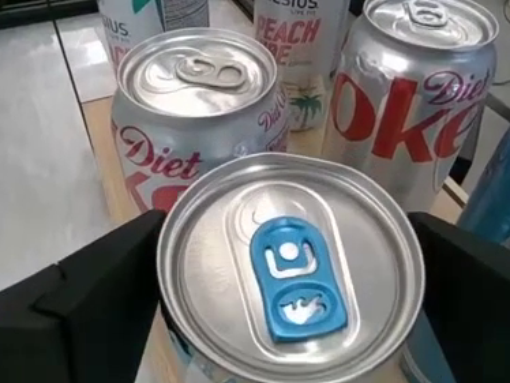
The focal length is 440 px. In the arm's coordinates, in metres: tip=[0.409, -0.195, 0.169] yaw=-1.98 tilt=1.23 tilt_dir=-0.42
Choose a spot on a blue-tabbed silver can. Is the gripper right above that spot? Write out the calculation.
Blue-tabbed silver can: pixel (282, 265)
Where the gripper would land: (292, 229)
Offset right in the image ≈ -0.004 m
Offset up in the image ≈ -0.020 m
Image right, in the arm's axes = (cos(yaw), sin(yaw)) = (cos(-1.98), sin(-1.98)) = (-0.398, -0.917)
Image up, in the arm's axes = (-sin(yaw), cos(yaw)) = (0.917, -0.398)
Move = offset right × image right + offset up × image up = -0.004 × (-0.398, -0.917) + (-0.020) × (0.917, -0.398) = (-0.017, 0.012) m
New position = tip + move = (0.409, -0.195) + (-0.017, 0.012) = (0.392, -0.183) m
Length of the move = √((-0.017)² + 0.012²) = 0.021 m
Lined up (within 0.02 m)? 0.021 ≥ 0.02, so no
